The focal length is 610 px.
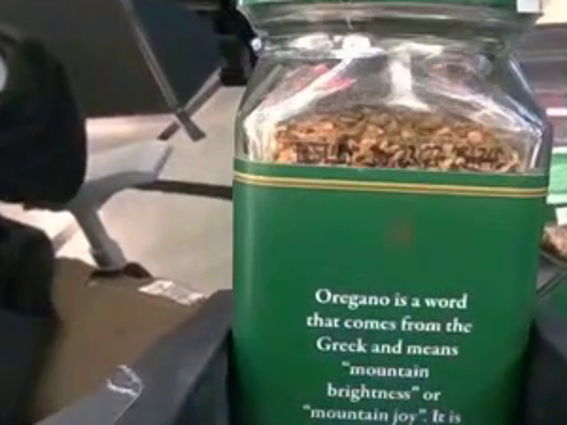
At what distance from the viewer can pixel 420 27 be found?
2.95 inches

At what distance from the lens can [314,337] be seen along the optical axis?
0.266ft

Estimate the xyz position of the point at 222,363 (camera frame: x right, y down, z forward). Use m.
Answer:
(-0.008, 0.020, 0.082)

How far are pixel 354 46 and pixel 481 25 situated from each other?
0.052ft

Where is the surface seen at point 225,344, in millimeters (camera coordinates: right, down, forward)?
(-8, 18, 86)

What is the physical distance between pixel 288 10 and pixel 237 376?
0.050 m

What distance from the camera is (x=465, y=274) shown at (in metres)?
0.078

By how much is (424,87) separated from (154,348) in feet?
0.159

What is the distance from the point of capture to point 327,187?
7.8 cm

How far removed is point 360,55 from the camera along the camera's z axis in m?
0.077

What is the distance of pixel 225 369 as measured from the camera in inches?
3.34

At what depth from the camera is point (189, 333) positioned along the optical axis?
87mm

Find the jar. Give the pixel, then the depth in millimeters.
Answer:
(390, 221), 78 millimeters

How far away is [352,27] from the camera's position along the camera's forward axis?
0.076m
